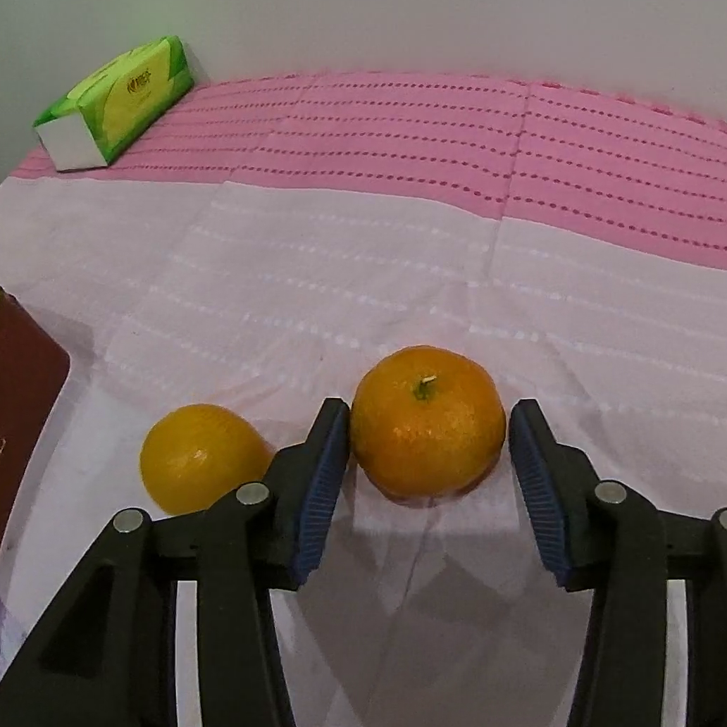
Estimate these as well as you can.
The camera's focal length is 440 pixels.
If a person looks straight into the lens, is the orange mandarin seen at (x=428, y=430) on their right side relative to the yellower mandarin seen at (x=198, y=454)? -> no
If you listed the objects in the order a Hebrew reader scans a line, which comes last, the orange mandarin seen at (x=428, y=430) or the yellower mandarin seen at (x=198, y=454)? -> the yellower mandarin
